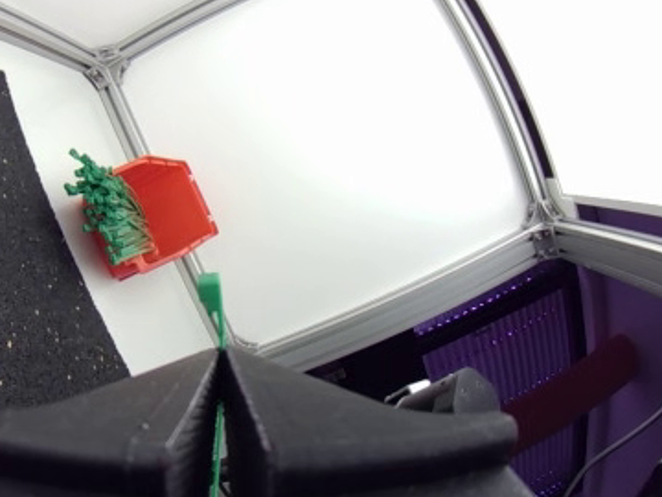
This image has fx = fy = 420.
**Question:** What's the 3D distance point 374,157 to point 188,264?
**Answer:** approx 43.4 centimetres

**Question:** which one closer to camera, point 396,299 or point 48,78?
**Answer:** Point 48,78 is closer.

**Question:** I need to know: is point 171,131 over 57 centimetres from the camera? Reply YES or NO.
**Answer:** YES

